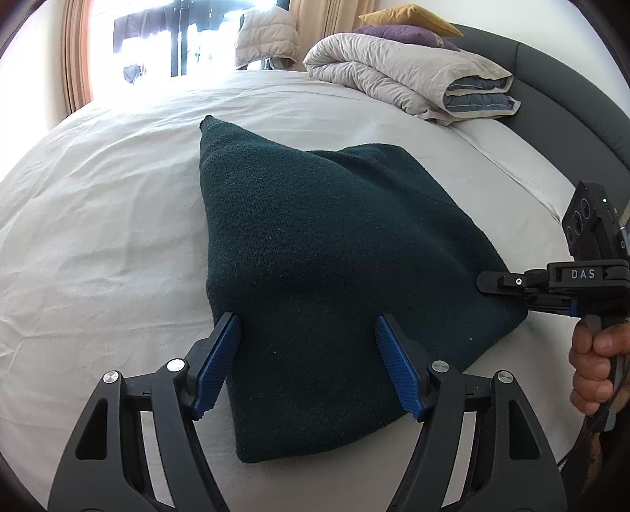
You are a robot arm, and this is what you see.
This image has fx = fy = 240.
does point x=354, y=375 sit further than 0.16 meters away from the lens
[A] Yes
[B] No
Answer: [B] No
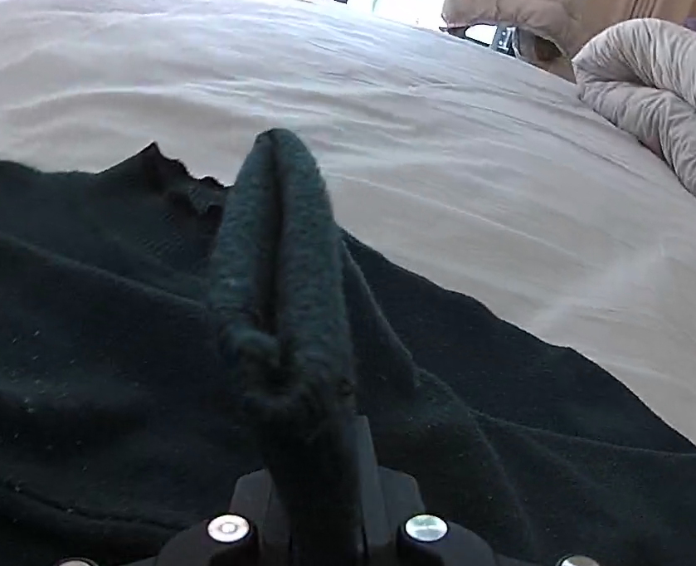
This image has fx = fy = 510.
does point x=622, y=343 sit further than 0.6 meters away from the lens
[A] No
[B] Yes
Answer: [A] No
